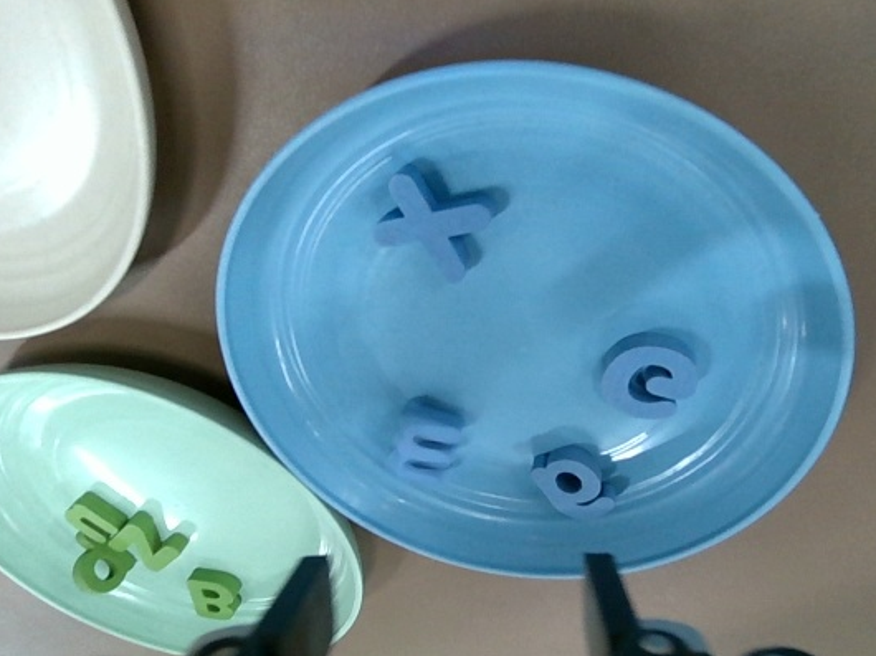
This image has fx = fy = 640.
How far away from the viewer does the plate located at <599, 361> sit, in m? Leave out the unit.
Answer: 0.220
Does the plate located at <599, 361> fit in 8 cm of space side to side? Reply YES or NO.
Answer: NO
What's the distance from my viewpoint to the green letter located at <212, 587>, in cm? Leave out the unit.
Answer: 32.8
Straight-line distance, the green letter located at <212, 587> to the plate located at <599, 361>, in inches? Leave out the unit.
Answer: 9.6
